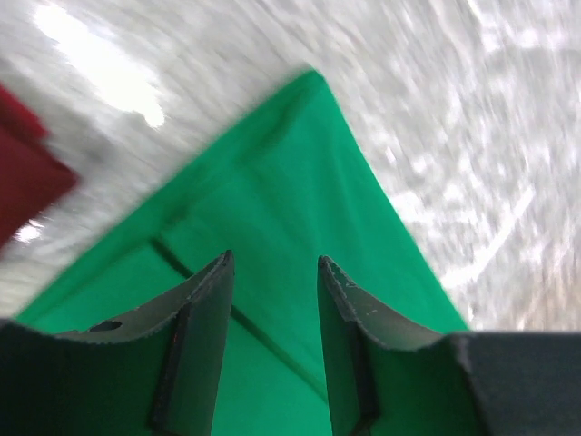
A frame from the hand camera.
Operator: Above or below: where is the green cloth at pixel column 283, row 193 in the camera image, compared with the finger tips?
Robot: above
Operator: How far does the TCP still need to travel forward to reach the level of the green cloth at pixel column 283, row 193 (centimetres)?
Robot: about 6.5 centimetres
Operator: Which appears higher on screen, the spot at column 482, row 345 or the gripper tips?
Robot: the gripper tips
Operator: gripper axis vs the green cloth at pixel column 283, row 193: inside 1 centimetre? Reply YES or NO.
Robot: NO
